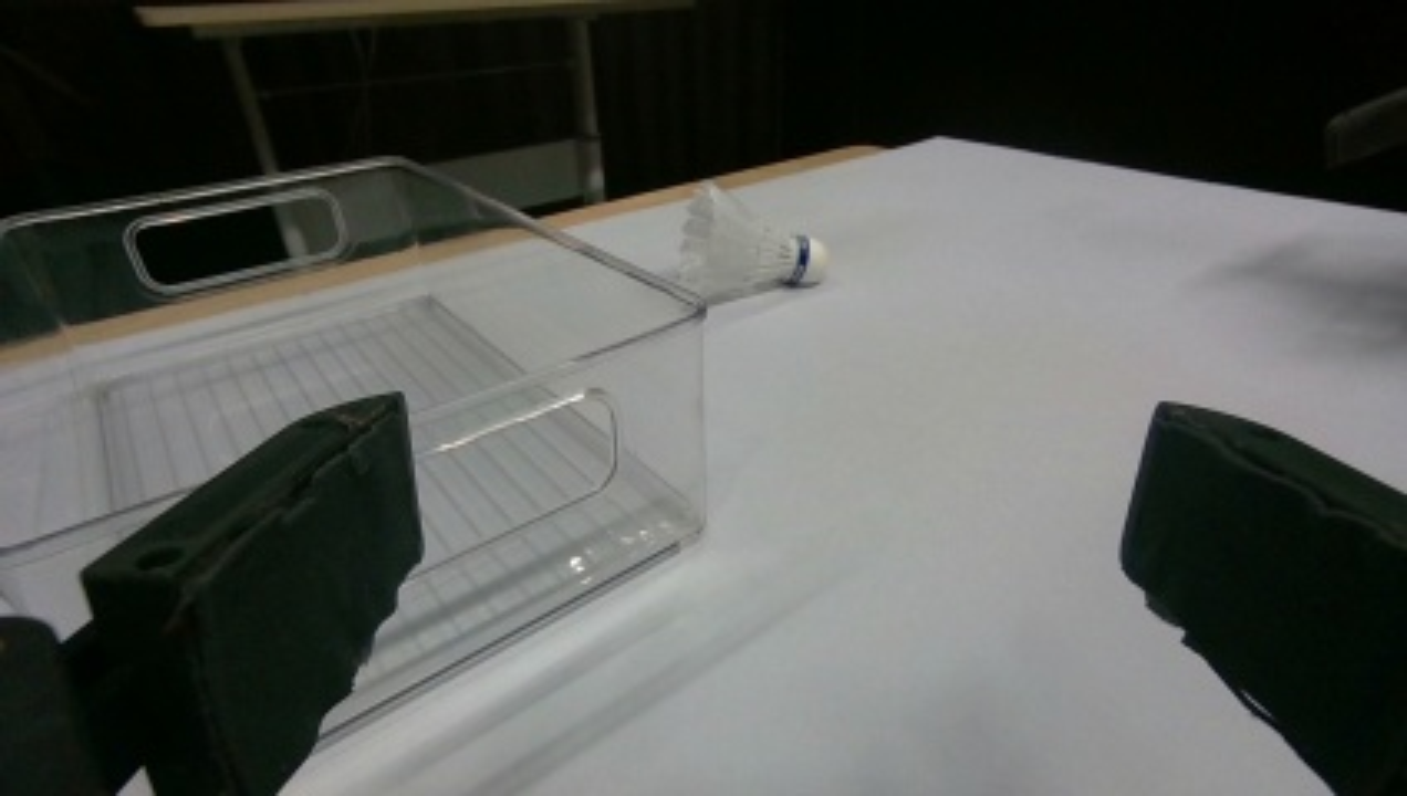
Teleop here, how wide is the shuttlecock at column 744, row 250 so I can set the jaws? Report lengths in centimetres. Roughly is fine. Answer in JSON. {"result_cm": 5}
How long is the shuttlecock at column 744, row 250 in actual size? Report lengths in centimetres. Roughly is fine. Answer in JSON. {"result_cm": 7}
